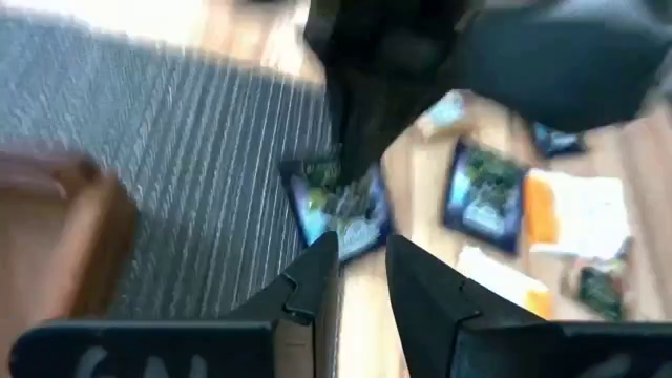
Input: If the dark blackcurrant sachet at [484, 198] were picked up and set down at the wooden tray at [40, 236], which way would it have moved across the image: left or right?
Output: Left.
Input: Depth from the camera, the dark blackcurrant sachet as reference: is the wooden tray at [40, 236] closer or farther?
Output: Closer.
